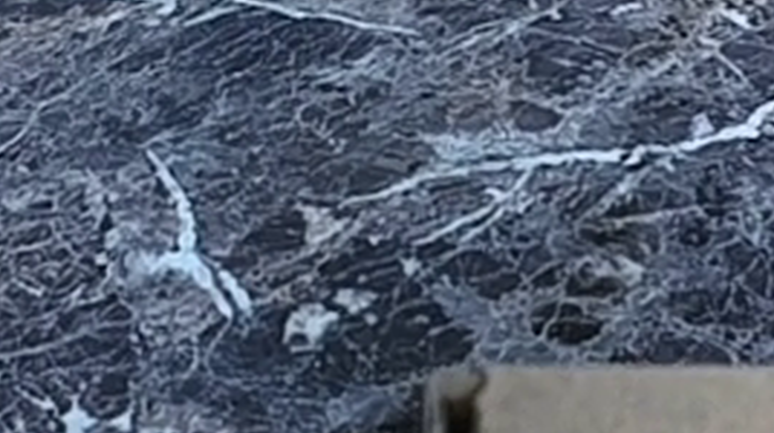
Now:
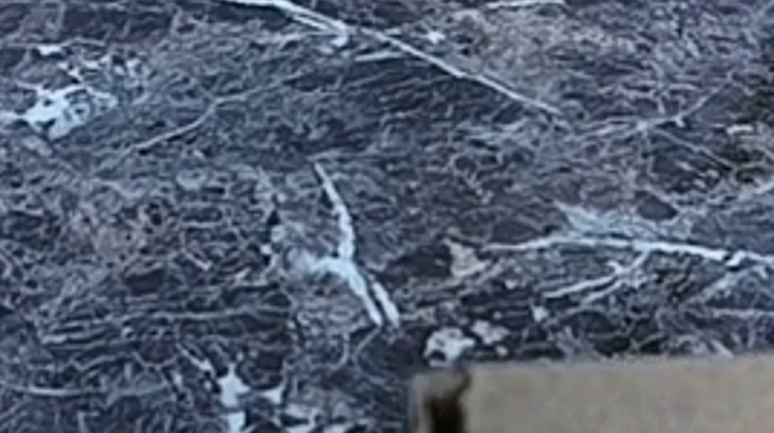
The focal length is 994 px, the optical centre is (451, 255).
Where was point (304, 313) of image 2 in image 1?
[147, 321]
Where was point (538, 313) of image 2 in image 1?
[409, 266]
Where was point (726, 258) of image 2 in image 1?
[623, 157]
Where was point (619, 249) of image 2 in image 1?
[497, 173]
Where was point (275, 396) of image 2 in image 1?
[124, 423]
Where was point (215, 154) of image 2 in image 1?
[40, 165]
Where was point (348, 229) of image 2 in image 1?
[187, 216]
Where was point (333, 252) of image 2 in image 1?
[173, 246]
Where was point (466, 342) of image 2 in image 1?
[329, 316]
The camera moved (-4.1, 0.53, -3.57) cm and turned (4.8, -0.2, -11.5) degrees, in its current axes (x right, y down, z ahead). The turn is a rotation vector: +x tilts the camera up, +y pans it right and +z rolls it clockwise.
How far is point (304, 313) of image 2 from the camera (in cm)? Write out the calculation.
In image 1: (147, 321)
Lens distortion: too large to triangulate
Depth: about 29.1 cm
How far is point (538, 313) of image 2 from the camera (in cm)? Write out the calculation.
In image 1: (409, 266)
Lens distortion: small
Corrected for the turn = (409, 266) rotated by (-4.8, 0.2, 11.5) degrees = (403, 341)
Shift in x = 403 - 538 = -135 px
Pixels from centre = 403 - 451 = -48 px
Depth = (focal length * move right - pixels from centre * move ahead) / shift = (994 * (-4.1) - (-48) * (-3.57)) / (-135) = (-4075.4 - 171.36) / (-135) = -4246.76 / (-135) = 31.5 cm
